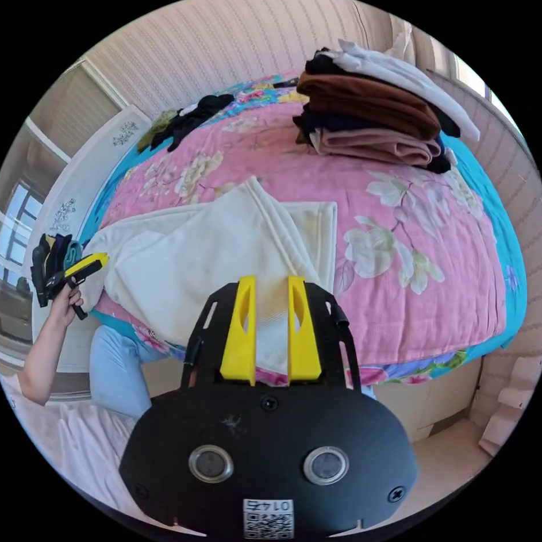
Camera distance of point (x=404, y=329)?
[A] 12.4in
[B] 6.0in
[B]
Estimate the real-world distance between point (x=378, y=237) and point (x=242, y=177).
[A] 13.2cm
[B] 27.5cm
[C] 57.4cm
[B]
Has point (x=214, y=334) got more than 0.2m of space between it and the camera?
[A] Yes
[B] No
[B]
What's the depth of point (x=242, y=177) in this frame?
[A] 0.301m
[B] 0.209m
[A]
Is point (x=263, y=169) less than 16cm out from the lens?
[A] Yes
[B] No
[B]
